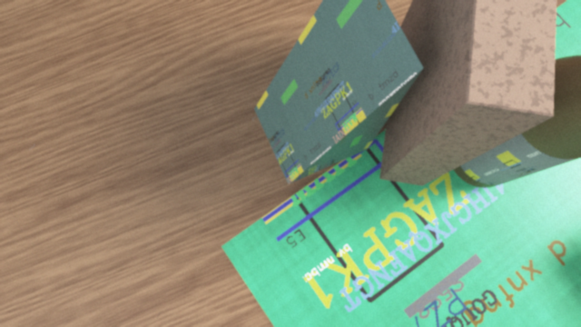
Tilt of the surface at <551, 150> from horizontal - 90 degrees
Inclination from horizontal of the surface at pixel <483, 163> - 90 degrees
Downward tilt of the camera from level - 78 degrees
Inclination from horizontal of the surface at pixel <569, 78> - 67 degrees
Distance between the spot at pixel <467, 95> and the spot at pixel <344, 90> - 0.09 m
